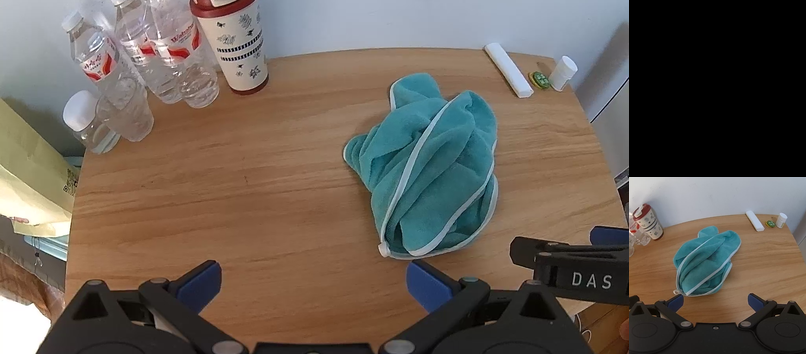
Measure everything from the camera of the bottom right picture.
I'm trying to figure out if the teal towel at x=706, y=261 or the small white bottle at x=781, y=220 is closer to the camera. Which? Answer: It's the teal towel.
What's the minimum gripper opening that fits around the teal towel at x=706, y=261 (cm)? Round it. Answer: About 17 cm, judging by the image.
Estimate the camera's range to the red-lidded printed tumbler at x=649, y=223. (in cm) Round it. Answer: I'd say 31 cm.
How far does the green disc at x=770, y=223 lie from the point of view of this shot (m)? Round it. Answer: The camera is 0.38 m from the green disc at x=770, y=223.
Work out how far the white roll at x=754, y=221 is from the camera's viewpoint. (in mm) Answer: Its depth is about 377 mm.
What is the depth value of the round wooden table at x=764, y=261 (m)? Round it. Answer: Depth: 0.33 m.
